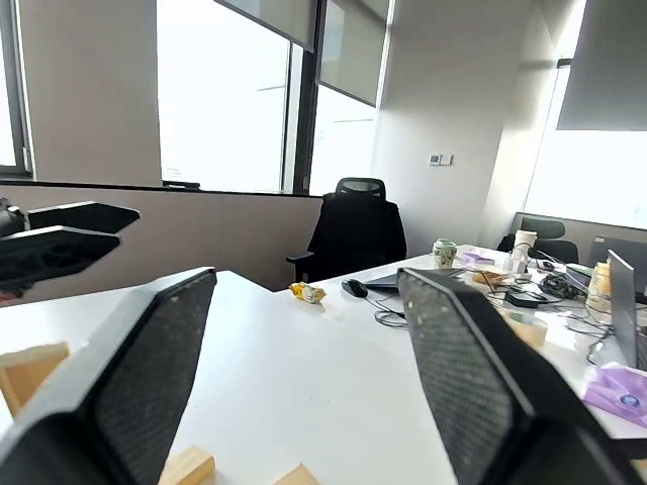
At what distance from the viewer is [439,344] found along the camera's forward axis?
75mm

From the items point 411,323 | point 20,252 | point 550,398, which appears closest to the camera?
point 550,398

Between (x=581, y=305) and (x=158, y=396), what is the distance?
49.24 inches

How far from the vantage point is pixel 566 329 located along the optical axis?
795 millimetres

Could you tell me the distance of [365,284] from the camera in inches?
37.59

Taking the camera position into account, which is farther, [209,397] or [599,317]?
[599,317]

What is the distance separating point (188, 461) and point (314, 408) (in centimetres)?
18.0

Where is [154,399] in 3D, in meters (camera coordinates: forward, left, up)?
(0.067, 0.036, -0.031)

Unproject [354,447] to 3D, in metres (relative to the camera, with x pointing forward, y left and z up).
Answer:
(0.398, -0.046, -0.243)

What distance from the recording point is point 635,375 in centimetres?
49.3

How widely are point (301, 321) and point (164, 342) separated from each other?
656mm

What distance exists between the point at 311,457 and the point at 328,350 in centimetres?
24.1

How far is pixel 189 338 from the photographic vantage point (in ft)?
0.273

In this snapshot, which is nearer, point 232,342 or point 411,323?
point 411,323

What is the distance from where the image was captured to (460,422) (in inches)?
2.64

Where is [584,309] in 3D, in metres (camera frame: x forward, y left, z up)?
(0.938, -0.815, -0.154)

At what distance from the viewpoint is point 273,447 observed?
387mm

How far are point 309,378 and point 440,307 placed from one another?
1.597ft

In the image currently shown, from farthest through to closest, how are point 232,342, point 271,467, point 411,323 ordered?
point 232,342 → point 271,467 → point 411,323

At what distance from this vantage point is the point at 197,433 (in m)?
0.393

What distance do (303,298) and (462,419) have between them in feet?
2.518

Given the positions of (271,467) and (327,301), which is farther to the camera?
(327,301)

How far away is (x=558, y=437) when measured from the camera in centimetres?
4.8
